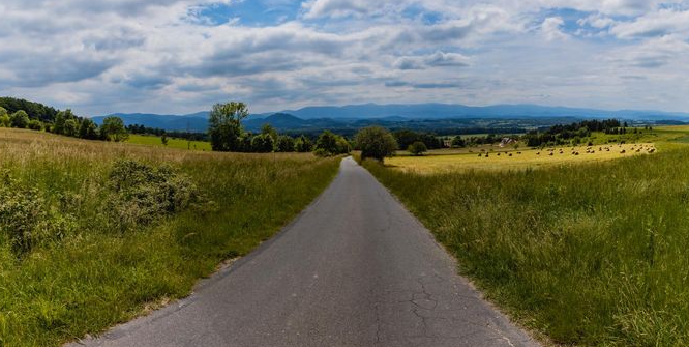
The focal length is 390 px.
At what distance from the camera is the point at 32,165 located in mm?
10921

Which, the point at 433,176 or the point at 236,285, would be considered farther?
the point at 433,176

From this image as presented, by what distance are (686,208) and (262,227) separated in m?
9.38

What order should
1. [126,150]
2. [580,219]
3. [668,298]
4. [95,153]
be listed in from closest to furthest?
[668,298], [580,219], [95,153], [126,150]

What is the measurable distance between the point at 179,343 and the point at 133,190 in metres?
7.27

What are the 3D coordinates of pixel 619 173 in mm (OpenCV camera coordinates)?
(8740, 5, 12246)

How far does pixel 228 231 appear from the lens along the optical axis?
30.8 ft

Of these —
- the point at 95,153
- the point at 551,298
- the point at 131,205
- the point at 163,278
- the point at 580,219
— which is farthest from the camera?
the point at 95,153

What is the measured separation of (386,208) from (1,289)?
40.8ft

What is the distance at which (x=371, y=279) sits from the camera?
21.8 feet

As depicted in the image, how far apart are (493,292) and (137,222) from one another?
24.7ft

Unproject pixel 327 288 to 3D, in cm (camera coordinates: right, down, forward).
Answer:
(-27, 182, 612)

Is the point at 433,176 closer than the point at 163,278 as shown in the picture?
No

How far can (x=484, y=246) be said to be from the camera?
25.2ft

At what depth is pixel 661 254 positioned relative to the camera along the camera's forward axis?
5442 millimetres

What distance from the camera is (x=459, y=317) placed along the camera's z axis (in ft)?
16.6

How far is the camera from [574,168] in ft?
49.1

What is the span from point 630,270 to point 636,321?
1523mm

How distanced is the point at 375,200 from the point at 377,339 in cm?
1435

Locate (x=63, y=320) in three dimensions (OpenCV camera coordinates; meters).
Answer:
(-3.29, 1.72, 4.56)

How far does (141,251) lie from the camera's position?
22.0 feet

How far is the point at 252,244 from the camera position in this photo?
902 centimetres

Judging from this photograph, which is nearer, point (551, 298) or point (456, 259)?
point (551, 298)
